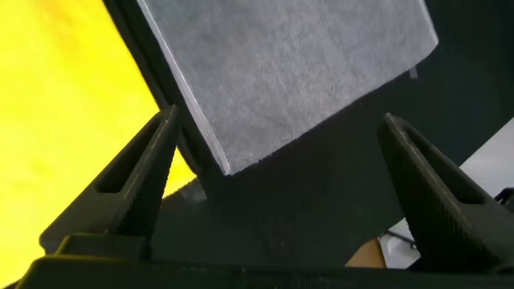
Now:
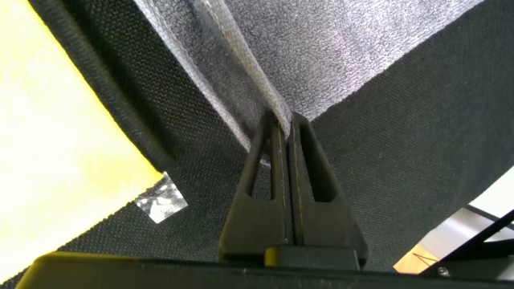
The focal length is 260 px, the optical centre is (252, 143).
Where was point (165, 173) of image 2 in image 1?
[196, 176]
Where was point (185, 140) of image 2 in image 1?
[207, 160]
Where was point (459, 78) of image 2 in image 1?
[369, 134]
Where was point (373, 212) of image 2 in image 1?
[321, 217]
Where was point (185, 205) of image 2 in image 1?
[205, 195]
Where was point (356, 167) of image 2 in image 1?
[305, 185]
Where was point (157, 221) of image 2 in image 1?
[189, 203]
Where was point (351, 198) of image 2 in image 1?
[304, 205]
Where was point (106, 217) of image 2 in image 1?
[166, 197]
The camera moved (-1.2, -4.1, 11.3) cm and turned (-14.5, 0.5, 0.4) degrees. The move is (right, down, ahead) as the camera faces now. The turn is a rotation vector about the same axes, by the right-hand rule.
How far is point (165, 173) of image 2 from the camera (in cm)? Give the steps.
Match in image 1: (196, 176)
Lens distortion: small
Without the rotation = (196, 176) rotated by (14.5, -0.5, -0.4) degrees = (194, 110)
Disparity in y = 110 - 173 = -63 px
Pixels from centre = 110 - 143 = -33 px
Depth = (focal length * move down - pixels from centre * move ahead) / disparity = (260 * (-4.1) - (-33) * 11.3) / (-63) = (-1066 - (-372.9)) / (-63) = -693.1 / (-63) = 11.0 cm
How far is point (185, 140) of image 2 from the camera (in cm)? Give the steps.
Match in image 1: (207, 160)
Lens distortion: small
Without the rotation = (207, 160) rotated by (14.5, -0.5, -0.4) degrees = (204, 94)
Disparity in y = 94 - 140 = -46 px
Pixels from centre = 94 - 143 = -49 px
Depth = (focal length * move down - pixels from centre * move ahead) / disparity = (260 * (-4.1) - (-49) * 11.3) / (-46) = (-1066 - (-553.7)) / (-46) = -512.3 / (-46) = 11.1 cm
